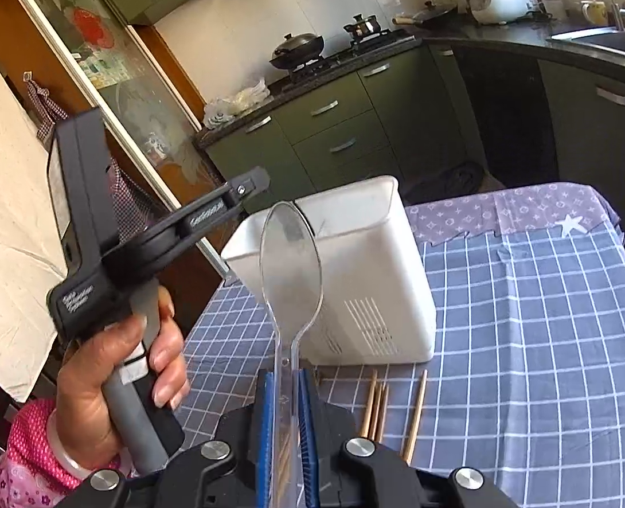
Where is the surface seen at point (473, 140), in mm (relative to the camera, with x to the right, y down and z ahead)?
(841, -608, 1646)

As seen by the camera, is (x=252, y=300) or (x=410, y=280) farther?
(x=252, y=300)

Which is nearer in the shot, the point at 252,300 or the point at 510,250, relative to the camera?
the point at 510,250

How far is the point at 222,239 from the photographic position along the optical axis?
1.596m

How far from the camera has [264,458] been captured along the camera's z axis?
0.071m

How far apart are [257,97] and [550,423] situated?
198.9 cm

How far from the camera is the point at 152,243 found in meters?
0.144

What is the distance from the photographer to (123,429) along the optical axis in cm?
15.9

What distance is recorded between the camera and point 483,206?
43.4cm

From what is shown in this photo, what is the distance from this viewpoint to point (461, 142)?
5.893 feet

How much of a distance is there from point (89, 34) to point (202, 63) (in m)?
0.892

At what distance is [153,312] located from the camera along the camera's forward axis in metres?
0.165

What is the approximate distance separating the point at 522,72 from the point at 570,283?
925 millimetres

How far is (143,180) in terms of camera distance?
1.241 m

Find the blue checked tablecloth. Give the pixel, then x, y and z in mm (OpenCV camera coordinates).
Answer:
(541, 377), at (190, 93, 231)

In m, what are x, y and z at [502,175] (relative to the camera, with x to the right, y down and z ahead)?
(0.909, -0.395, 1.495)

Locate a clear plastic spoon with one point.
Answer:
(290, 268)

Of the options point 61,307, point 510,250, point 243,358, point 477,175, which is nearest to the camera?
point 61,307

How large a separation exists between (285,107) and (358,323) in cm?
159.1

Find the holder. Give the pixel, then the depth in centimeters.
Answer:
[375, 291], 25.1 centimeters
